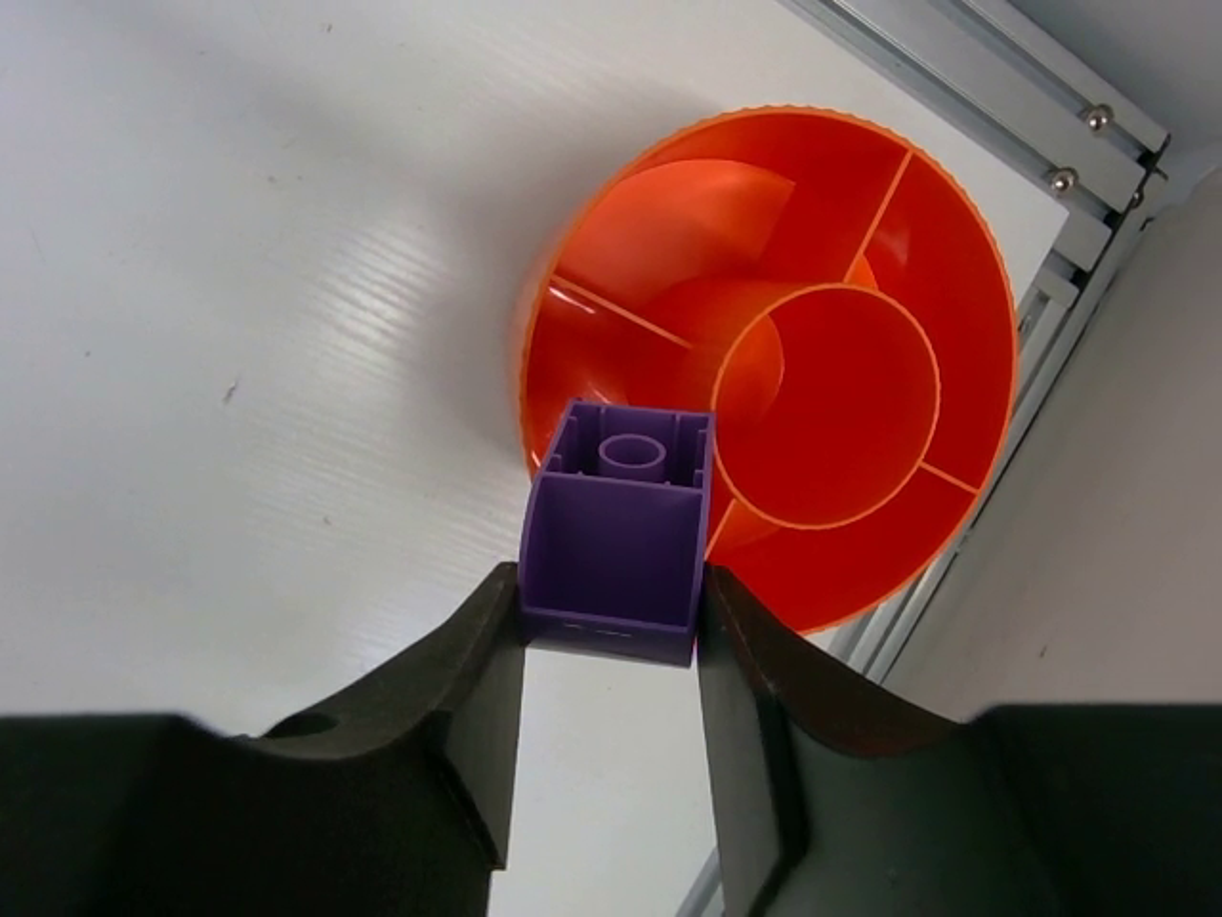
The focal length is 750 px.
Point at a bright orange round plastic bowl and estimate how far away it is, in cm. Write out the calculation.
Position in the image: (846, 234)
Opposite edges: (576, 219), (990, 469)
Size in the image = √((990 - 576)² + (469 - 219)²) = 484 px
True size ≈ 15.9 cm
Depth = focal length · true size / size in the image = 750 · 15.9 / 484 = 24.6 cm
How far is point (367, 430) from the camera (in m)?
0.277
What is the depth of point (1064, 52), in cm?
31.6
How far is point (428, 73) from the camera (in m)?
0.252
